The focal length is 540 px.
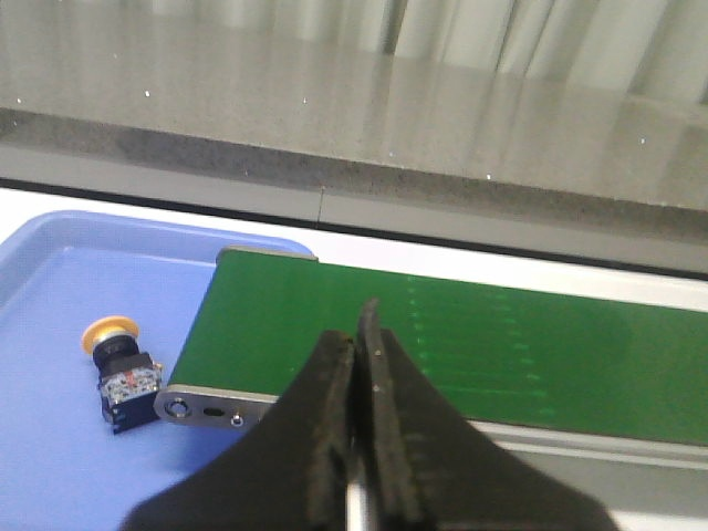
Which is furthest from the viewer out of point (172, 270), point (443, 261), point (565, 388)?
point (443, 261)

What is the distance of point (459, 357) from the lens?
1.207 feet

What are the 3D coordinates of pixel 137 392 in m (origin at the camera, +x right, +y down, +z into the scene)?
(-0.138, 0.096, 0.346)

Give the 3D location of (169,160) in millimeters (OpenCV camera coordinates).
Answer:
(-197, -85, 579)

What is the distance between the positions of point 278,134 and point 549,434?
1.380ft

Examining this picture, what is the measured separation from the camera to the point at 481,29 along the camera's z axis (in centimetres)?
113.7

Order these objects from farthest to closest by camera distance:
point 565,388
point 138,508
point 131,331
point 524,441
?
point 131,331 > point 565,388 > point 524,441 > point 138,508

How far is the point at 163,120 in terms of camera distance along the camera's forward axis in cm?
58.9

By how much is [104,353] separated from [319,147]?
0.317m

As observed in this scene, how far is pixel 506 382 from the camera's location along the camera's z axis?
354 mm

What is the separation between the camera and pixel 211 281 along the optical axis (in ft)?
1.318

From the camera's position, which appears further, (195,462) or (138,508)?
(195,462)

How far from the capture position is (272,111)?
2.246 feet

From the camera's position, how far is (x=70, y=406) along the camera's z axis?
14.28 inches

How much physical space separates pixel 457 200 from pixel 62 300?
400 mm

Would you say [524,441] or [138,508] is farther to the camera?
[524,441]

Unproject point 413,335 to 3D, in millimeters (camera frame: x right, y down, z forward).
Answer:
(41, 66, 380)

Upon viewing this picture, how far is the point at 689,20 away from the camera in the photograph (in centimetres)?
115.0

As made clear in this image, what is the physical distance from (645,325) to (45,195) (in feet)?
1.971

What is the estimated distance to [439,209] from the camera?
0.619 metres

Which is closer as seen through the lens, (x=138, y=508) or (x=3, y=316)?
(x=138, y=508)

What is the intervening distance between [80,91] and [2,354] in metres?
0.350

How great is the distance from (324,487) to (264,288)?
34.4cm
